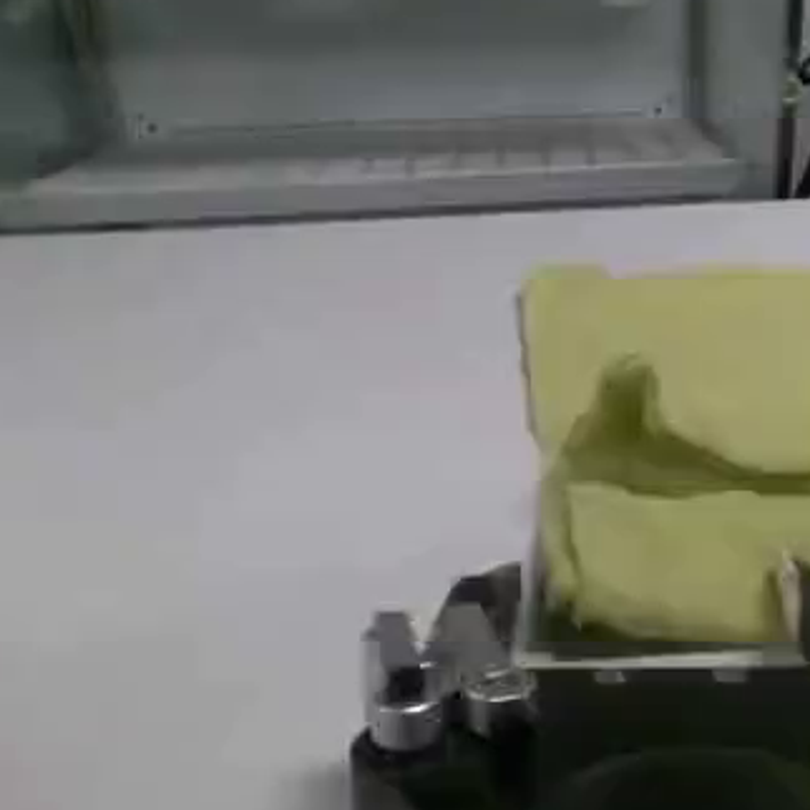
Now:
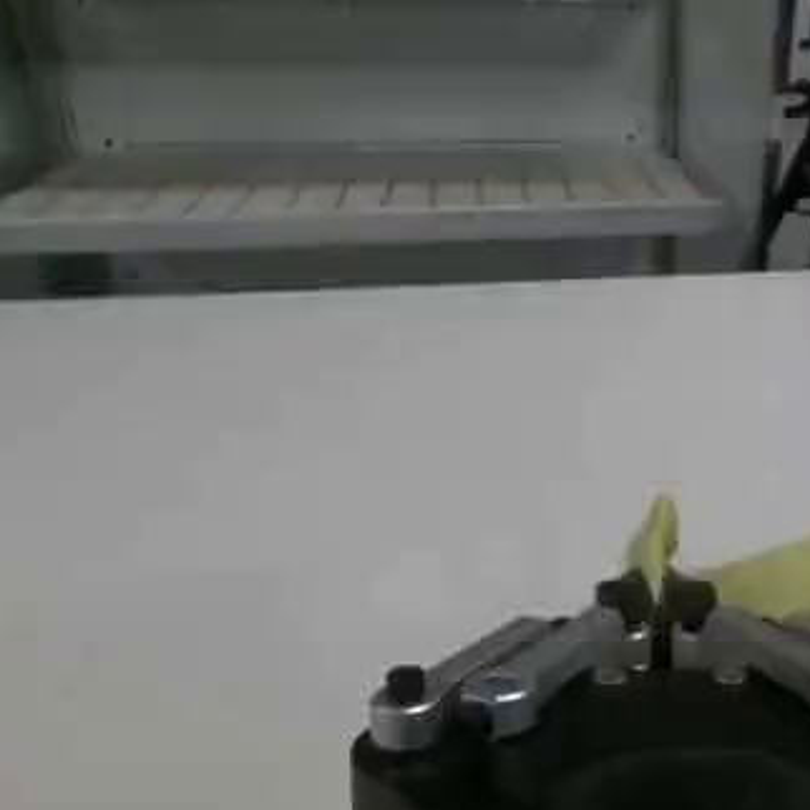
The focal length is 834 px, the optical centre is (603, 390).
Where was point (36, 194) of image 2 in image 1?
[80, 173]
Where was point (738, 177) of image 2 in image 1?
[757, 133]
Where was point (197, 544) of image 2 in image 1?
[142, 416]
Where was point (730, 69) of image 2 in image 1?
[749, 25]
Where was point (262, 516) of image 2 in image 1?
[210, 395]
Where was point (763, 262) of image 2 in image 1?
hidden
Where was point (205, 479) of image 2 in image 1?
[163, 367]
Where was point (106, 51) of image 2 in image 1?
[150, 40]
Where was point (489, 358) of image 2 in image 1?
[463, 272]
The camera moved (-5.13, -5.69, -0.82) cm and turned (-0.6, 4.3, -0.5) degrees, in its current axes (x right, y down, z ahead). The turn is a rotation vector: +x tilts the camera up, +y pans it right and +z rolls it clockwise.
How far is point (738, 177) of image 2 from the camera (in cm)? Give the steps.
Same point in image 1: (757, 133)
Lens distortion: small
Corrected for the turn = (757, 133) rotated by (0.6, -4.3, 0.5) degrees = (696, 127)
Parallax in y = 127 - 177 = -50 px
Pixels from centre = 127 - 390 = -263 px
Depth = (focal length * move down - pixels from centre * move ahead) / parallax = (834 * (-5.69) - (-263) * (-0.82)) / (-50) = (-4745.46 - 215.66) / (-50) = -4961.12 / (-50) = 99.2 cm
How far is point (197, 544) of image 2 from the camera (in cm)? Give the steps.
Same point in image 1: (142, 416)
Lens distortion: small
Corrected for the turn = (142, 416) rotated by (0.6, -4.3, 0.5) degrees = (57, 404)
Parallax in x = 57 - 197 = -140 px
Pixels from centre = 57 - 603 = -546 px
Depth = (focal length * move right - pixels from centre * move ahead) / parallax = (834 * (-5.13) - (-546) * (-0.82)) / (-140) = (-4278.42 - 447.72) / (-140) = -4726.14 / (-140) = 33.8 cm
